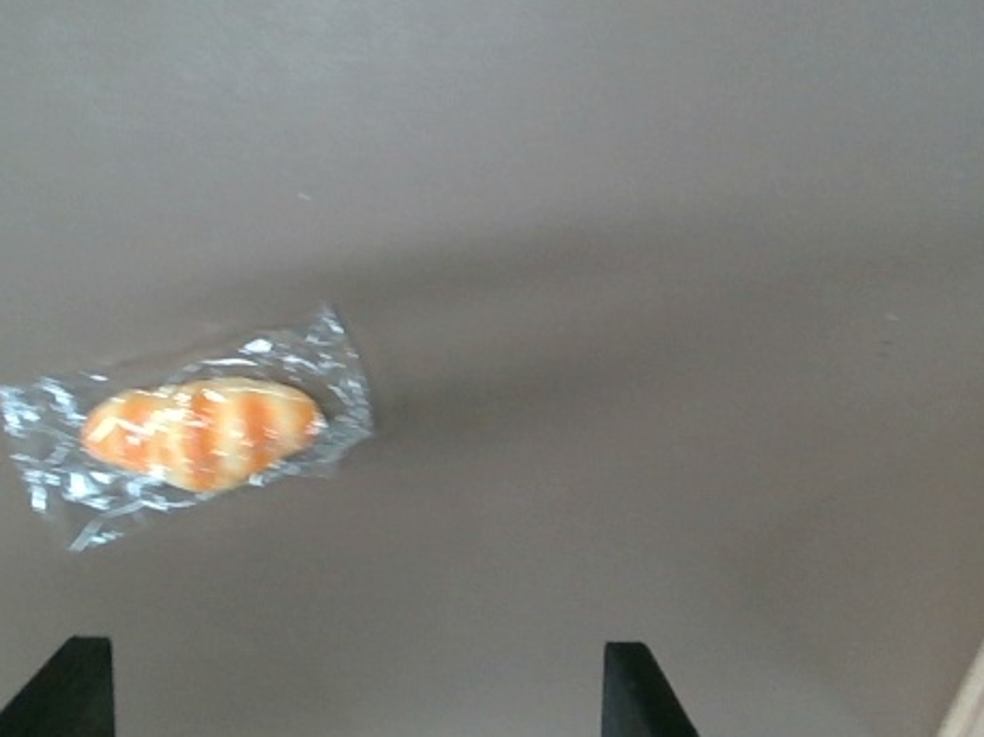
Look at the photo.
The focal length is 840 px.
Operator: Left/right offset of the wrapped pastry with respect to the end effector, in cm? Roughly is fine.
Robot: left 10 cm
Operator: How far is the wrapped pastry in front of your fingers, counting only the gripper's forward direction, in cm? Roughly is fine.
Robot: about 28 cm
